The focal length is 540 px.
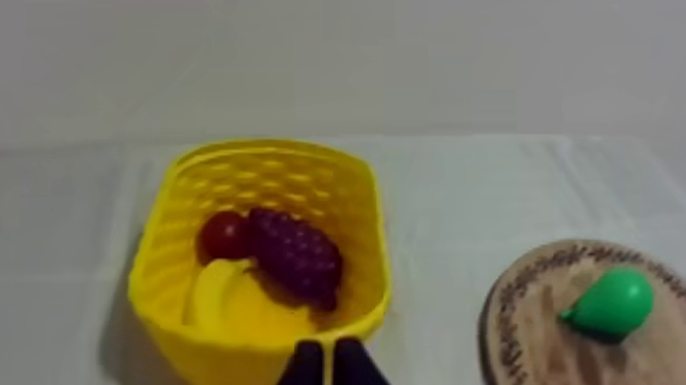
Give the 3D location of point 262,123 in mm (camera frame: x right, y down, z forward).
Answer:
(-105, -91, 700)

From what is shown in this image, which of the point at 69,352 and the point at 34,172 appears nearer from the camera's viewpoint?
the point at 69,352

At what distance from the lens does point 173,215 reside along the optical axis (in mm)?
462

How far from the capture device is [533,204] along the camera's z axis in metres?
0.66

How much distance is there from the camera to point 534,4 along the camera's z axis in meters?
0.66

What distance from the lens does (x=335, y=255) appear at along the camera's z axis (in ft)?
1.64

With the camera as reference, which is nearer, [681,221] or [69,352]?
[69,352]

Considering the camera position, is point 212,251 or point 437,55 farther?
point 437,55

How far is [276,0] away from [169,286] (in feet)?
1.17

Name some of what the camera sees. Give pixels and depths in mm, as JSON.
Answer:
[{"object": "pear", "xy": [610, 303], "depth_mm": 470}, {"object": "banana", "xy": [208, 295], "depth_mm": 457}, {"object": "small red fruit", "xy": [220, 235], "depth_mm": 502}, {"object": "basket", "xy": [265, 361], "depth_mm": 344}]

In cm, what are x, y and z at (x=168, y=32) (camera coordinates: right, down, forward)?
(-20.7, -19.4, 60.4)

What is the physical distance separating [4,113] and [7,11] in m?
0.15

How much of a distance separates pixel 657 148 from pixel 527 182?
0.30 m

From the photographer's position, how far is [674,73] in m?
0.75

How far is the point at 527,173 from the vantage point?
2.309ft

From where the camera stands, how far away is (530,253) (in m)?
0.57

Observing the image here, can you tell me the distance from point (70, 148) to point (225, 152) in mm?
299

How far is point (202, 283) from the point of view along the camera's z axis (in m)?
0.47
